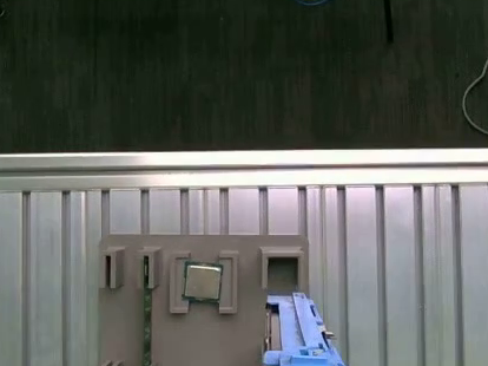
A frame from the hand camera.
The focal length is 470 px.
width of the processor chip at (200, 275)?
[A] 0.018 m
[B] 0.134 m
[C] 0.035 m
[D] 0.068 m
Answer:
[C]
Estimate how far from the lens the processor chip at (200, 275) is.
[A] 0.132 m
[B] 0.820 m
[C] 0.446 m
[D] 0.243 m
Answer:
[C]
